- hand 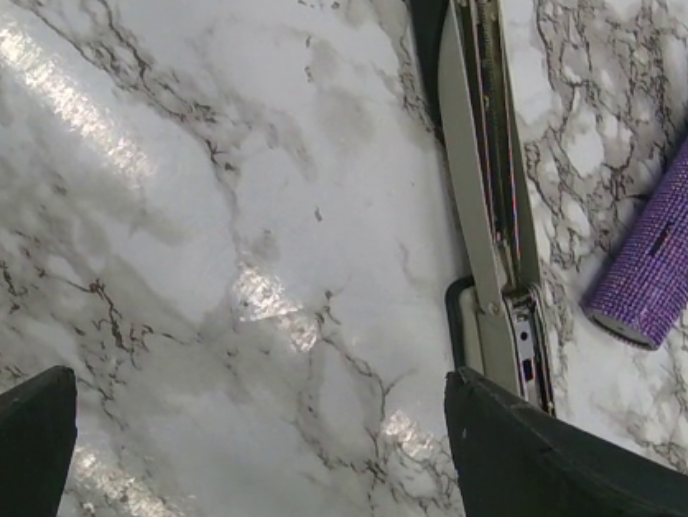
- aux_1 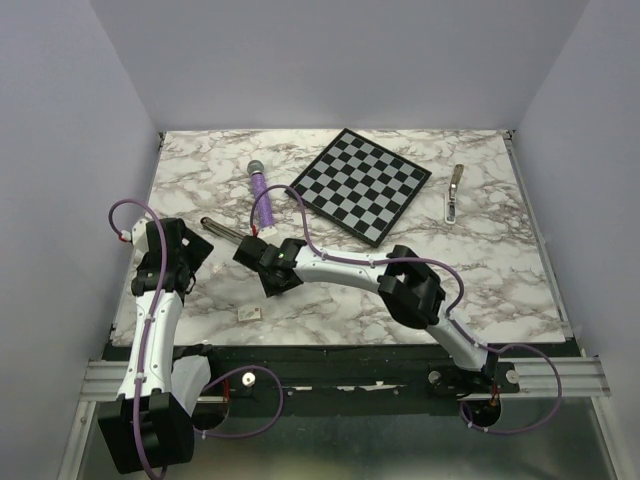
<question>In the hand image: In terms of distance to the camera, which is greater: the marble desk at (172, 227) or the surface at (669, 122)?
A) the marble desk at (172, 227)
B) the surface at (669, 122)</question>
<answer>B)</answer>
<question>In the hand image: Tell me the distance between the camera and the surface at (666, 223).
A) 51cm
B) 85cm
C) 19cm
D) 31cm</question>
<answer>D)</answer>
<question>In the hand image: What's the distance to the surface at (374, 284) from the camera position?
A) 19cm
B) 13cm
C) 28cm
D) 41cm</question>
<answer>C)</answer>
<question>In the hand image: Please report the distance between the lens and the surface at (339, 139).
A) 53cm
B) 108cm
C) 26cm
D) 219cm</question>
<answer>C)</answer>
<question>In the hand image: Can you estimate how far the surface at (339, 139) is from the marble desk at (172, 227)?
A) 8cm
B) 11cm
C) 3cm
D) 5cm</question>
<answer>A)</answer>
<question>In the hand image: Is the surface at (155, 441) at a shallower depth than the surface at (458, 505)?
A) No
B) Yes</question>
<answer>B)</answer>
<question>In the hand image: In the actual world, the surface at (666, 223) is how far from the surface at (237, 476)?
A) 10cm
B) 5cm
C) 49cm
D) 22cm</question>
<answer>D)</answer>
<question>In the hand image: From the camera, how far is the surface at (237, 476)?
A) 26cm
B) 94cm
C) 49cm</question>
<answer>A)</answer>
